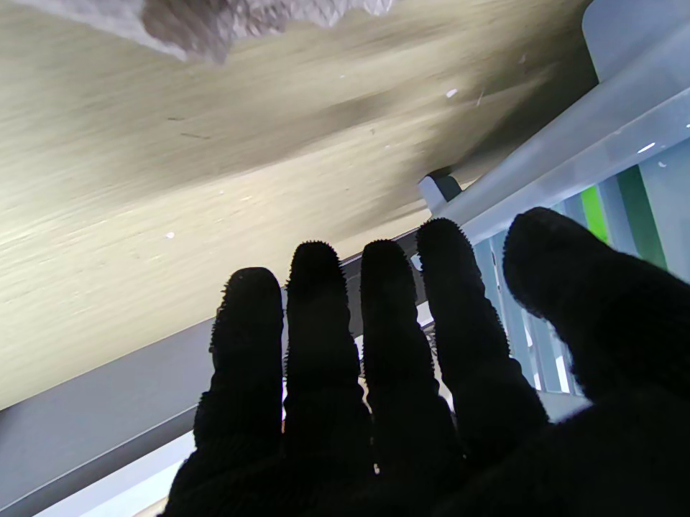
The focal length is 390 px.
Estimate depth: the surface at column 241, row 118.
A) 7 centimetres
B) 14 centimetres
B
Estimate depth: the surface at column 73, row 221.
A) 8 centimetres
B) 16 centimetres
B
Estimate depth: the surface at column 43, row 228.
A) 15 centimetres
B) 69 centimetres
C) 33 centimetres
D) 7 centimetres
A
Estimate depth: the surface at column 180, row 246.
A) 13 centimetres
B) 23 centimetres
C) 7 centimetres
B
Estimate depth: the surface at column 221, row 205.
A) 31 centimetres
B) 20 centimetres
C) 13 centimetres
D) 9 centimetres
B
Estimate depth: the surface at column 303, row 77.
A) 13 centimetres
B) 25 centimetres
A
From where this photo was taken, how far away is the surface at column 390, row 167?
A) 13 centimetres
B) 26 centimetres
B
